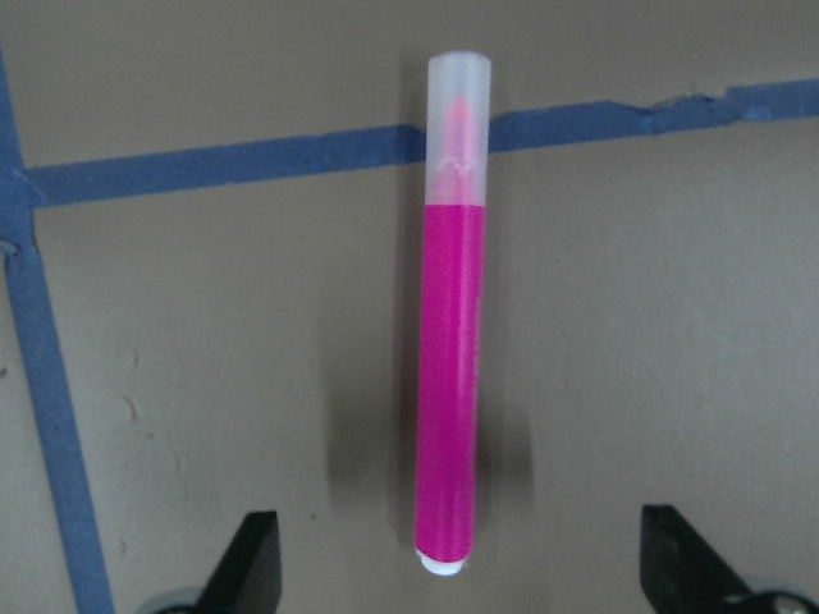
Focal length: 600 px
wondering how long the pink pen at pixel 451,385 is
The overall length of the pink pen at pixel 451,385 works out to 13.2 cm.
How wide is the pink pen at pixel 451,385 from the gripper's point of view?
The span of the pink pen at pixel 451,385 from edge to edge is 1.5 cm.
